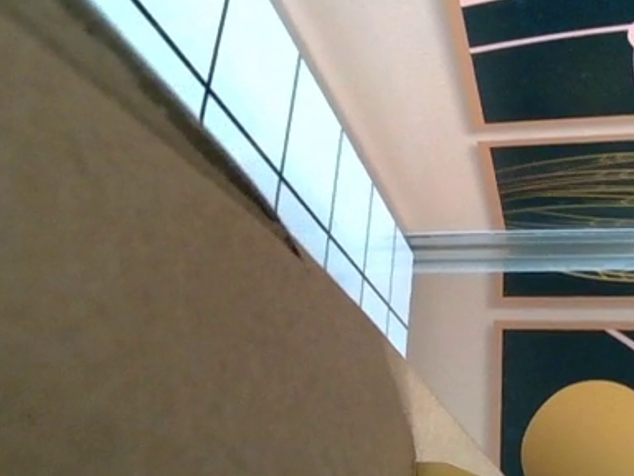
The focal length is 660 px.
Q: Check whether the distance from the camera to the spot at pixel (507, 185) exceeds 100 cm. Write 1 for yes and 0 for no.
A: 0
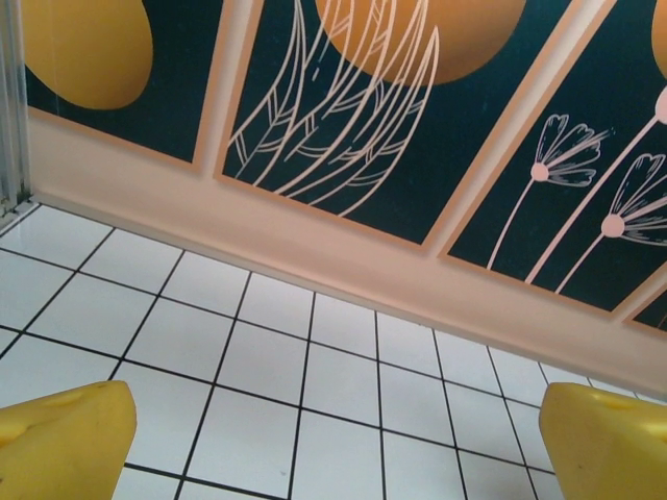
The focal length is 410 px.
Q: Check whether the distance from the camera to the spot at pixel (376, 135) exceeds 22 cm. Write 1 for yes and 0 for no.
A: 1
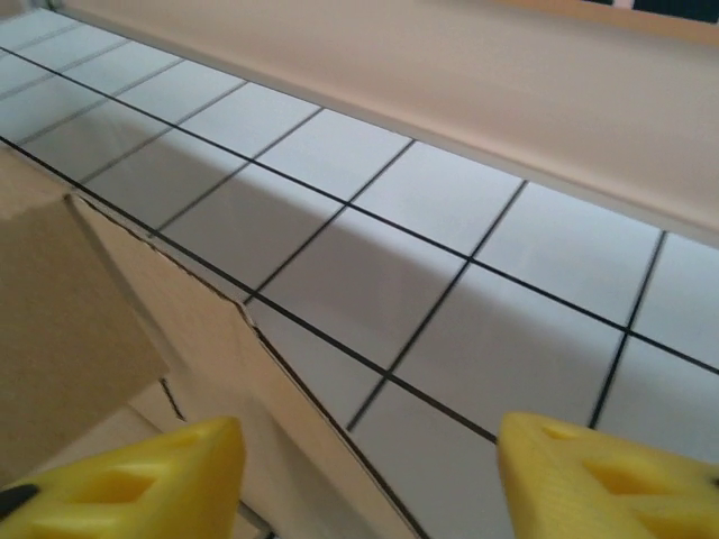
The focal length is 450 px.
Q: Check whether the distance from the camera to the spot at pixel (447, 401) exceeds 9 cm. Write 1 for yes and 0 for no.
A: 1
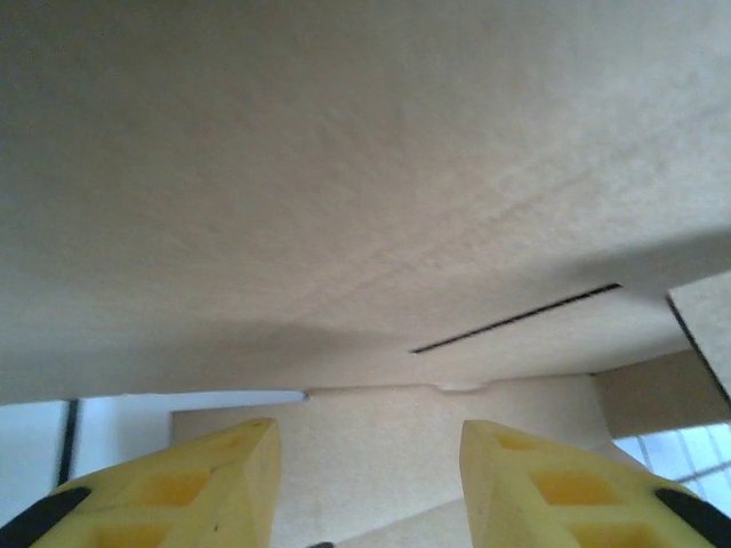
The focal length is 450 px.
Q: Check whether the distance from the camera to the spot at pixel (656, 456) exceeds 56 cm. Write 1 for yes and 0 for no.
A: 0
